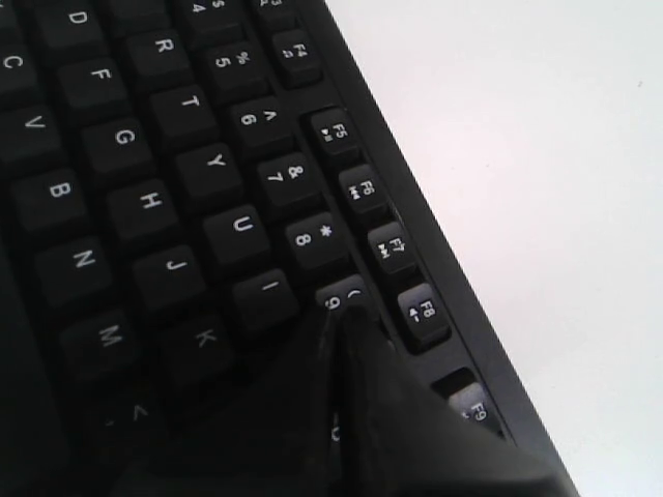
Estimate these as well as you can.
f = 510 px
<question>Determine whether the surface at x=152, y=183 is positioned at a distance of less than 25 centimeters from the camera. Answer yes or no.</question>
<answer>yes</answer>
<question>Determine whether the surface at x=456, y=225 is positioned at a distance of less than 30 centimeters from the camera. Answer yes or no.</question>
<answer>yes</answer>
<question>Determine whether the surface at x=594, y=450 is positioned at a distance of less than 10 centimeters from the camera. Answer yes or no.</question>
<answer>no</answer>
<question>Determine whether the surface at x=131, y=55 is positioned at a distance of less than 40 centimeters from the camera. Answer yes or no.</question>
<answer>yes</answer>
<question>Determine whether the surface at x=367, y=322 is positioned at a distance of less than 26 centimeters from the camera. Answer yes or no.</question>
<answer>yes</answer>
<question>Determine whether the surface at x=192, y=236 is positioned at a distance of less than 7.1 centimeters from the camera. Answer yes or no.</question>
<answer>no</answer>
